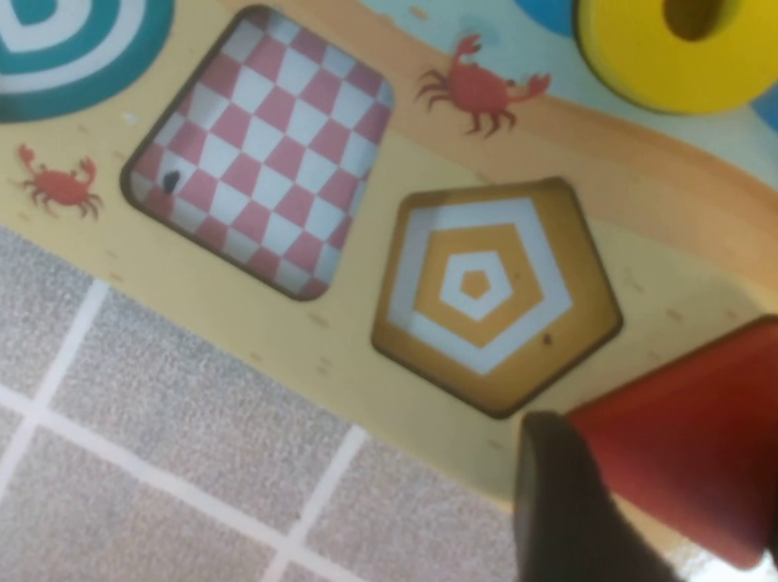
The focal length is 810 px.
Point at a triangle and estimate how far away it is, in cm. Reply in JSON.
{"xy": [690, 440], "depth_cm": 12.1}
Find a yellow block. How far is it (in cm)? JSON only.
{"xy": [675, 50], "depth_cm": 11.0}
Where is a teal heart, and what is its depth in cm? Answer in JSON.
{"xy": [35, 52], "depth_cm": 12.3}
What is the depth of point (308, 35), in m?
0.119
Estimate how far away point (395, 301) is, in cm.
12.6
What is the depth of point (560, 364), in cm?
12.5
